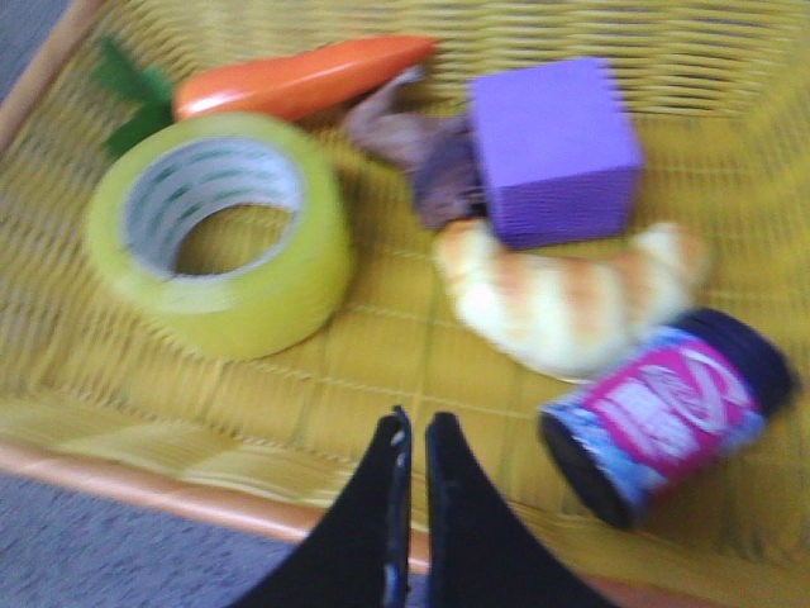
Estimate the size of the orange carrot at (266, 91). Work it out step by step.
Actual size ≈ 13.6 cm
Edge pixels: (173, 110), (421, 60)
Size in pixels = √((421 − 173)² + (110 − 60)²) = 253 px
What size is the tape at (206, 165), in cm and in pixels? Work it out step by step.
Actual size ≈ 10.7 cm
Edge pixels: (94, 266), (342, 212)
Size in pixels = √((342 − 94)² + (266 − 212)²) = 254 px
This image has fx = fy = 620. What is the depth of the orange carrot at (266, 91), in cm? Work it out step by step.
Distance from the camera = focal length × actual size ÷ size in pixels = 620 × 13.6 ÷ 253 = 33.3 cm
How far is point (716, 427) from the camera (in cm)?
21.4
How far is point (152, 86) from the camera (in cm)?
34.6
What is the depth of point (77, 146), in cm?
32.4
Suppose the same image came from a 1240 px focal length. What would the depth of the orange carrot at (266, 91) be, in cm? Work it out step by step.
Distance from the camera = focal length × actual size ÷ size in pixels = 1240 × 13.6 ÷ 253 = 66.7 cm
